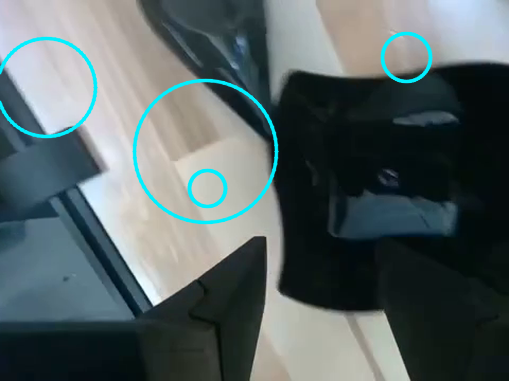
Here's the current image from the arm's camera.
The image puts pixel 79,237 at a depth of 0.192 m.
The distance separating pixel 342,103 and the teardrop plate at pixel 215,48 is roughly 0.051 m.
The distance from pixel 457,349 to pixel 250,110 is 0.101 m.
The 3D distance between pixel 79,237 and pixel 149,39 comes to 0.109 m.
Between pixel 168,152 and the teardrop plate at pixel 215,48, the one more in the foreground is the teardrop plate at pixel 215,48.
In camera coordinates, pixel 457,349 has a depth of 0.060 m.
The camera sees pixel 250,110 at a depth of 0.132 m.
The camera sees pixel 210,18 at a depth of 0.129 m.
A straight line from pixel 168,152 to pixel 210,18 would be 0.063 m long.
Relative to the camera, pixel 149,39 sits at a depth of 0.150 m.
